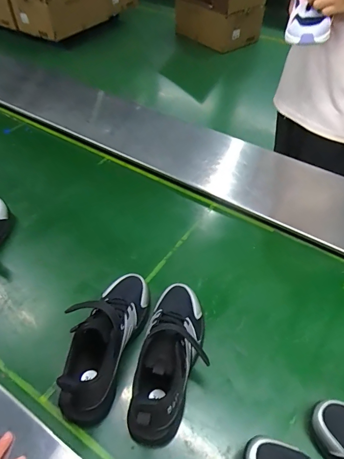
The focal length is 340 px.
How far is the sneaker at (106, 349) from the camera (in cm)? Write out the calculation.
Edge pixels: (130, 273), (70, 422)
True span parallel to the image plane ≈ 26.0 cm
Apparent span = √((130 − 70)² + (422 − 273)²) = 161 px
Distance from the camera = focal length × true span ÷ apparent span = 340 × 26.0 ÷ 161 = 54.9 cm
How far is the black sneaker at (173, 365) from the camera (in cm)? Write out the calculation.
Edge pixels: (189, 286), (142, 445)
True span parallel to the image plane ≈ 26.0 cm
Apparent span = √((189 − 142)² + (445 − 286)²) = 166 px
Distance from the camera = focal length × true span ÷ apparent span = 340 × 26.0 ÷ 166 = 53.3 cm
